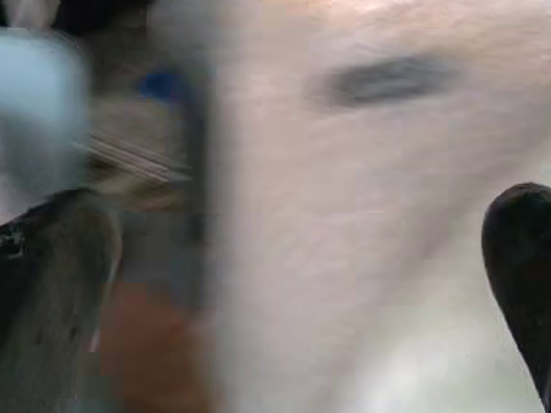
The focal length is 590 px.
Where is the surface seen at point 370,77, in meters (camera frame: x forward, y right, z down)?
(0.260, 0.042, -0.057)

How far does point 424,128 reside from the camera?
0.256 meters

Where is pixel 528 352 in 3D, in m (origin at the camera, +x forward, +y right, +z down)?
(0.092, 0.039, 0.023)

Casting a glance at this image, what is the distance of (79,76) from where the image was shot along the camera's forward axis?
462mm

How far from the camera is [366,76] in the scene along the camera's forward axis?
26.1cm

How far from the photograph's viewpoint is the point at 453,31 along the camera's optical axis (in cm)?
23.2

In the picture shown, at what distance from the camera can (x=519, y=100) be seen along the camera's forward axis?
230 millimetres

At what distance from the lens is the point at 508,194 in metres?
0.102

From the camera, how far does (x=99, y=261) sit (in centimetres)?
9.5

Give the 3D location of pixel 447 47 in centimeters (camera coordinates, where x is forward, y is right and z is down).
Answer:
(23.6, 6.9, -6.4)

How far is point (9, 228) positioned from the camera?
0.265 feet

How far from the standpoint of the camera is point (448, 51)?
23.6 cm
